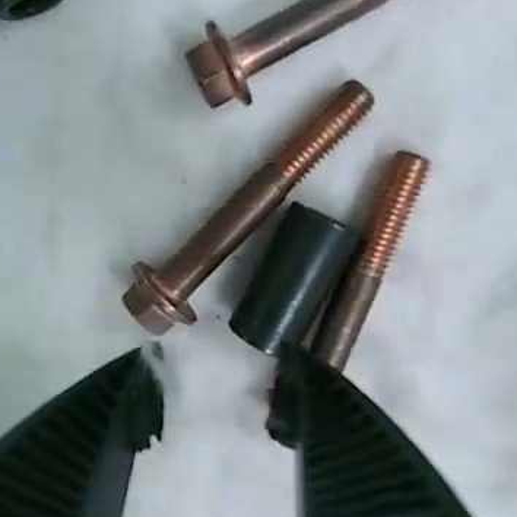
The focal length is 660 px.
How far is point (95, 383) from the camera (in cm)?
11.9
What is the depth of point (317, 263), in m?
0.149
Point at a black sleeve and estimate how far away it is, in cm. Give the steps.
Position in the image: (292, 276)
Endpoints: (258, 350), (327, 216)
Span in pixels = √((327 - 258)² + (350 - 216)²) = 151 px
Actual span ≈ 3.5 cm
Distance = focal length · actual span / span in pixels = 660 · 3.5 / 151 = 15.3 cm
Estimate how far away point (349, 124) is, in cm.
15.5
